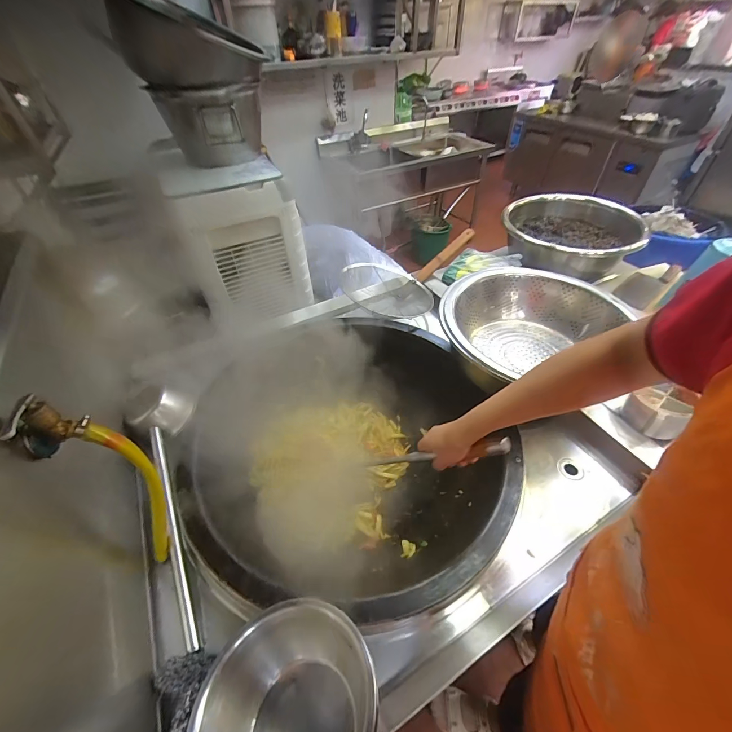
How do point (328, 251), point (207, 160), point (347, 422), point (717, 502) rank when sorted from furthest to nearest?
point (328, 251) > point (207, 160) > point (347, 422) > point (717, 502)

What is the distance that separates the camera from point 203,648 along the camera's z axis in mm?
539

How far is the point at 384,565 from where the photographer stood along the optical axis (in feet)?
2.250

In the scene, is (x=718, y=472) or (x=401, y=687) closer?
(x=718, y=472)

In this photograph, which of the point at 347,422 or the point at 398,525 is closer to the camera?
the point at 398,525

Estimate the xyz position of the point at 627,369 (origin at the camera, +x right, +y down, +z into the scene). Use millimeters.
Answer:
(321, 4, 411)

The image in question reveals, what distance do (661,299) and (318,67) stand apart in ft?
5.794

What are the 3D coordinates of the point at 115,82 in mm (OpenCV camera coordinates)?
(-744, -843, 998)

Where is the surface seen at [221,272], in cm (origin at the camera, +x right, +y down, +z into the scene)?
(-46.9, -30.3, 108.8)

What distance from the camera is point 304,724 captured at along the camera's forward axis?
1.593 ft

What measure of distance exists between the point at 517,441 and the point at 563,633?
15.42 inches

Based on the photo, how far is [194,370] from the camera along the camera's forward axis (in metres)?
0.902

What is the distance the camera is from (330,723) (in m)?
0.493

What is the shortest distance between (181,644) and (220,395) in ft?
1.443

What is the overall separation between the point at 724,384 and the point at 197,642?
74.8 centimetres

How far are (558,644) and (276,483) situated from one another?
2.009 ft

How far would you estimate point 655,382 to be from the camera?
415mm

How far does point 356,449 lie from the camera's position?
88.2cm

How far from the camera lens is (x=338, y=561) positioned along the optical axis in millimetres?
685

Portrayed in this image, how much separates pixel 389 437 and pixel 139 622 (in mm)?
677

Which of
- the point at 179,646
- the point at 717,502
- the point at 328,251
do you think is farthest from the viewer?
the point at 328,251

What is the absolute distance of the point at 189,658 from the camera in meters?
0.517

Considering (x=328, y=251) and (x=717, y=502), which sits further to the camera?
(x=328, y=251)
